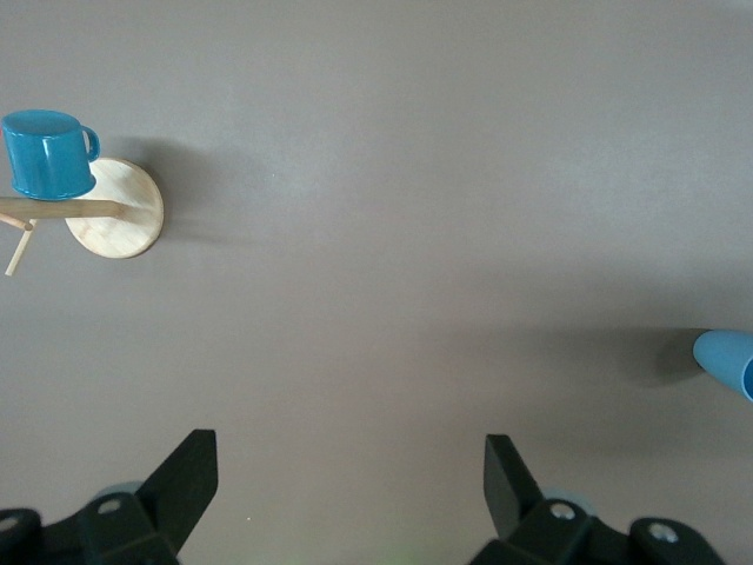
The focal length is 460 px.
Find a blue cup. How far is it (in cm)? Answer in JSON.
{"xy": [51, 158], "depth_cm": 44.9}
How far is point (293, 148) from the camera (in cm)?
58.7
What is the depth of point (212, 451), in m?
0.154
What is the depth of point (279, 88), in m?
0.575
